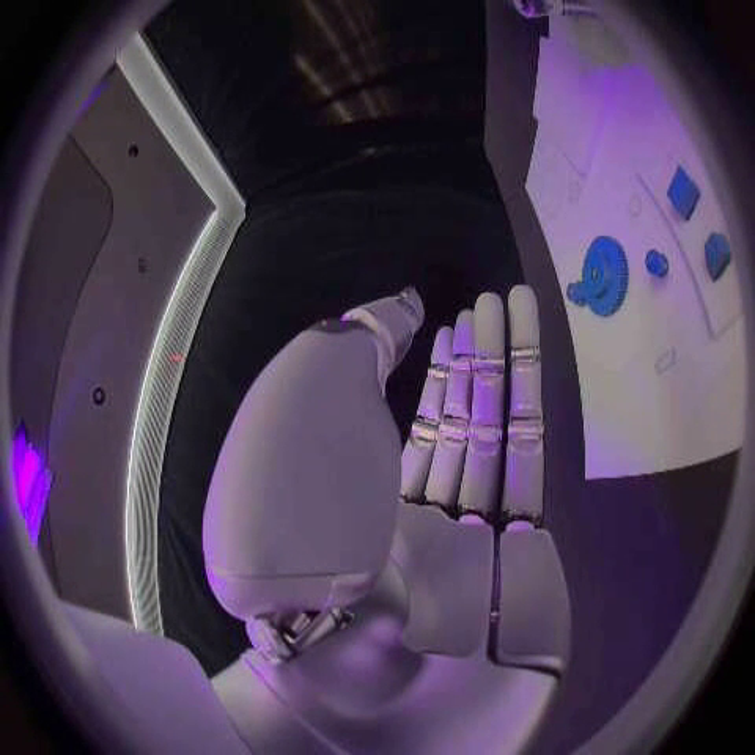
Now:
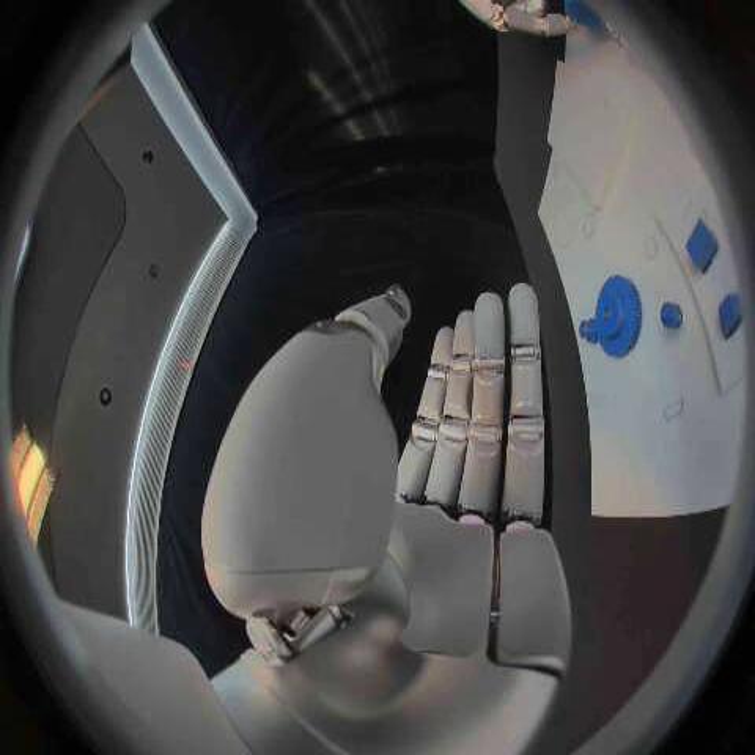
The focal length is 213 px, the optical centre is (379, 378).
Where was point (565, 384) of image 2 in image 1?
[555, 351]
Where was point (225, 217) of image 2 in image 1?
[213, 206]
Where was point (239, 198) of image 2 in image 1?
[227, 186]
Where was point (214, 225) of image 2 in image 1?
[202, 215]
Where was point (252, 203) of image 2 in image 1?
[239, 190]
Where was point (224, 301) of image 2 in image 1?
[214, 291]
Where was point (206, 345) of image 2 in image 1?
[198, 337]
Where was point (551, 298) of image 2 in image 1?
[539, 268]
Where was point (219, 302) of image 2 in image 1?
[209, 293]
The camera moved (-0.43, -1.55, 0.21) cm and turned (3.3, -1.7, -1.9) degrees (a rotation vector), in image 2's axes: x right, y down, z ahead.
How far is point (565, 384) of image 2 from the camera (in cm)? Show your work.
In image 1: (555, 351)
Lens distortion: too large to triangulate
Depth by eye ≈ 23.4 cm
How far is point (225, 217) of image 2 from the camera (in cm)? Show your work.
In image 1: (213, 206)
Lens distortion: too large to triangulate
Depth by eye ≈ 115.5 cm
